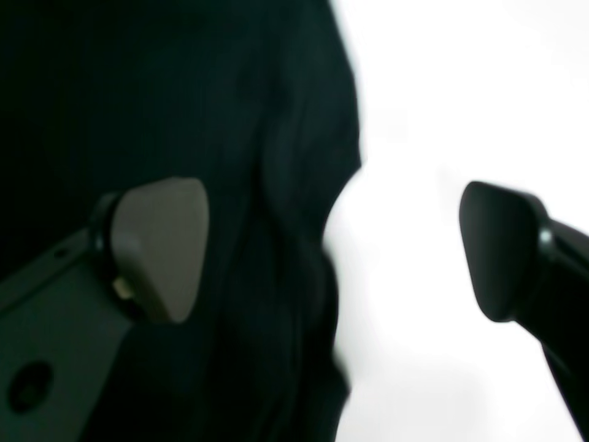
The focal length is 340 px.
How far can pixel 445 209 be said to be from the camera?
0.209 metres

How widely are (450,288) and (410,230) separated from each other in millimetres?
45

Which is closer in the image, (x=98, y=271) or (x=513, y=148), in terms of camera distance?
(x=98, y=271)

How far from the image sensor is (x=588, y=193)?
0.201m

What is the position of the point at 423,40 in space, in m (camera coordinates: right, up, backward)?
(0.087, 0.121, -0.218)

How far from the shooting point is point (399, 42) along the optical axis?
218 mm

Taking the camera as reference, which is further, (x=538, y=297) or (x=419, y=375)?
(x=419, y=375)

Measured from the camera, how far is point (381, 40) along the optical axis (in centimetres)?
21.8

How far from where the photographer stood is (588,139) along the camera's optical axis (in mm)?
205

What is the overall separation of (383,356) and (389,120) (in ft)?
0.489

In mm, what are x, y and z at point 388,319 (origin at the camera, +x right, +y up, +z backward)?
(58, -61, -204)

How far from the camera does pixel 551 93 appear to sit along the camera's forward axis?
211 millimetres

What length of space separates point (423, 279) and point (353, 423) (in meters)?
0.096

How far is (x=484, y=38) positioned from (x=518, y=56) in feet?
0.086

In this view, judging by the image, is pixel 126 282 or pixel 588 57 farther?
pixel 588 57

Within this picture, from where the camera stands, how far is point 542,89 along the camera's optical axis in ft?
0.693

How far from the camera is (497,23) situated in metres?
0.218

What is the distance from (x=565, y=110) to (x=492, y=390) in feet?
0.626

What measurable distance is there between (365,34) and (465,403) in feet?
0.801

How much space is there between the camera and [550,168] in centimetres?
20.5

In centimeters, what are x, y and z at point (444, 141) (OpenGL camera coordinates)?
(9.8, 5.2, -21.1)
